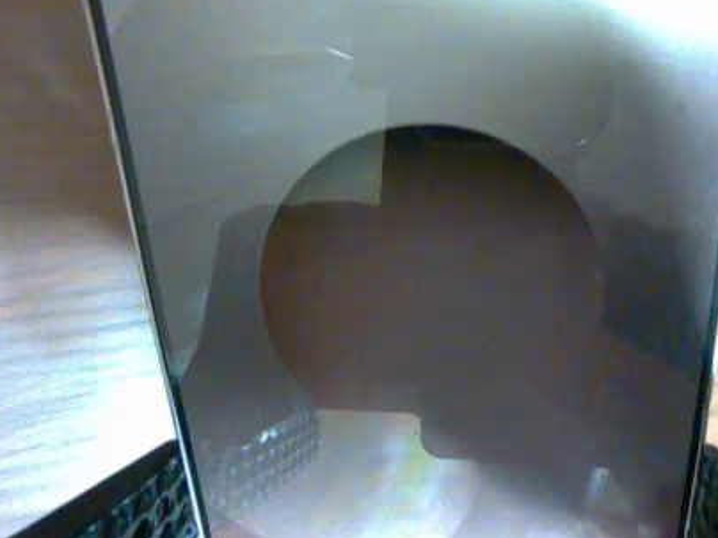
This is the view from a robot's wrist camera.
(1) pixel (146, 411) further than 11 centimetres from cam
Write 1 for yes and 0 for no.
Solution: 1
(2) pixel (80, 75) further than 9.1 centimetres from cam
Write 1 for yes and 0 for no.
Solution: 1
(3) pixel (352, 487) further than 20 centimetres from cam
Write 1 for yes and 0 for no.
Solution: 0
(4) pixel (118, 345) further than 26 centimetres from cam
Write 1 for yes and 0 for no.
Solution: 0
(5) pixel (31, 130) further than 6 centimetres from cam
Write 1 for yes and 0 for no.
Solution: 1
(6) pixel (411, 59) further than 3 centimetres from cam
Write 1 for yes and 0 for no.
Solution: 1
